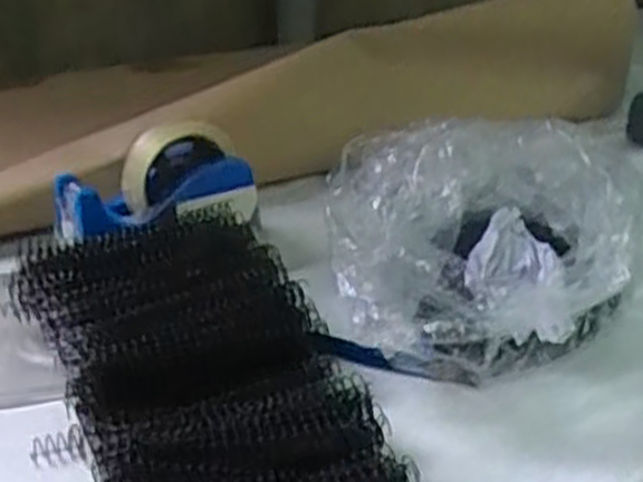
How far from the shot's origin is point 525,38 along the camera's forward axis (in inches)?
38.41

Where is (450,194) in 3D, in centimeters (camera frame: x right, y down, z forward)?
(8.7, -3.1, 59.5)

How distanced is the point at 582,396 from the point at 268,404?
0.205 metres

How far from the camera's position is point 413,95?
982 mm

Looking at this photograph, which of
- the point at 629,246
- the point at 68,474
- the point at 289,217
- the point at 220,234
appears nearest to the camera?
the point at 68,474

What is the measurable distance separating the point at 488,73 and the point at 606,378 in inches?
19.68

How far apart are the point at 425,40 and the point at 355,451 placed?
557 mm

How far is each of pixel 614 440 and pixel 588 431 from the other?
15mm

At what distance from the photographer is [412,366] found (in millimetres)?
567

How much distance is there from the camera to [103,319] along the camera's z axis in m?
0.532

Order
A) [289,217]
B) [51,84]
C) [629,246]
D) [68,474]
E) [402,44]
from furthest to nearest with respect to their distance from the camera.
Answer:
[51,84], [402,44], [289,217], [629,246], [68,474]

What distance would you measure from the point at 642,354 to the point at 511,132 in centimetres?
17.6

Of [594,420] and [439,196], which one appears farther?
[439,196]

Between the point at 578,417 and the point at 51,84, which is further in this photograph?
the point at 51,84

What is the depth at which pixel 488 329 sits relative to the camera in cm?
51.5

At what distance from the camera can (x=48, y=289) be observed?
548 millimetres

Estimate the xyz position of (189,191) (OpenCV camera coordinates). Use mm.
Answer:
(-100, -38, 661)

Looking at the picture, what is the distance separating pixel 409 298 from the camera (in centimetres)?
55.6

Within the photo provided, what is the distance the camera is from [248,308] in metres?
0.554

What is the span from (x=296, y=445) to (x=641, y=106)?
2.049ft

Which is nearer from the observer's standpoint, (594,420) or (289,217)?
(594,420)

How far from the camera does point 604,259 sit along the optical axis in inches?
22.00

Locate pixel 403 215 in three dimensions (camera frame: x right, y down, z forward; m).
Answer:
(0.055, -0.017, 0.592)
